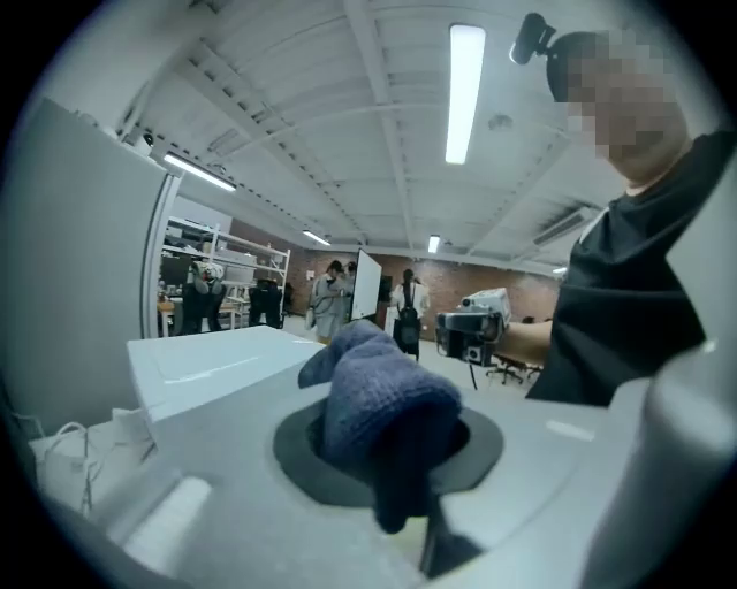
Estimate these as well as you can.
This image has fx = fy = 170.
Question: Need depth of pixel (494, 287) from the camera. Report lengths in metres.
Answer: The camera is 4.05 m from pixel (494, 287).

